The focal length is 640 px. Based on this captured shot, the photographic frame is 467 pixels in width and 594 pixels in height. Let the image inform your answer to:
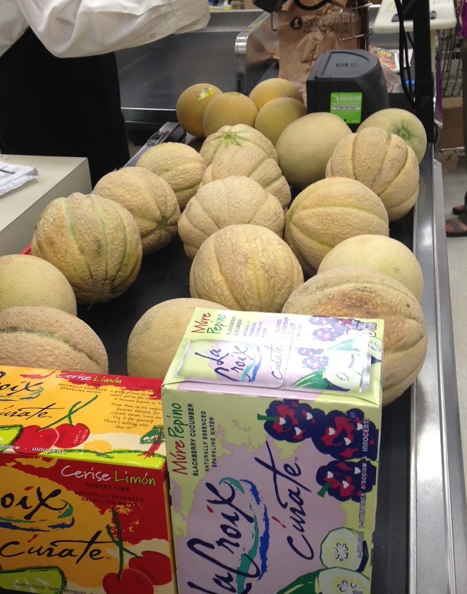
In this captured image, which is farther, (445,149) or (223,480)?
(445,149)

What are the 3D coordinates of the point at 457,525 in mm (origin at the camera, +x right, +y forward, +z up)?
(305, 892, -311)

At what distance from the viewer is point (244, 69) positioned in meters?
2.43

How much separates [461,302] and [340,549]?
2.67 meters

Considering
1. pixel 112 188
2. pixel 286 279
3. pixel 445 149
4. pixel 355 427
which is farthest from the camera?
pixel 445 149

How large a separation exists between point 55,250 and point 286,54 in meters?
1.51

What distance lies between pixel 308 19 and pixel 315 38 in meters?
0.07

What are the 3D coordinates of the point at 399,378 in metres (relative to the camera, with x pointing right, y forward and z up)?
(0.23, 0.91, -0.11)

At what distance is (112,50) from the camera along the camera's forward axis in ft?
5.51

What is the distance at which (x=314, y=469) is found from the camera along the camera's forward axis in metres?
0.62

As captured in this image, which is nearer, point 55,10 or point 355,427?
point 355,427

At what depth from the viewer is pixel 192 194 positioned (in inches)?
59.3

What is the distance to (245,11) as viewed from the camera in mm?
3779

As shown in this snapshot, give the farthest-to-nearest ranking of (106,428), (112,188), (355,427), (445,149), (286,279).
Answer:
(445,149)
(112,188)
(286,279)
(106,428)
(355,427)

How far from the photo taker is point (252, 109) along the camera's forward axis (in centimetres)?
177

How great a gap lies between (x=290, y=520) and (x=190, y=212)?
78 cm

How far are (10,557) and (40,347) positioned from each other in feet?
0.91

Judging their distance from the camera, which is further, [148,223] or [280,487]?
[148,223]

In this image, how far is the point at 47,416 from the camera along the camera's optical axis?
73 cm

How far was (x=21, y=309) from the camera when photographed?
3.17ft

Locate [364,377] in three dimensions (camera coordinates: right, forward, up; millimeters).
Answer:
(123, 607, -76)

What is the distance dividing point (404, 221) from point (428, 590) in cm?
97

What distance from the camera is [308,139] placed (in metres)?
1.55
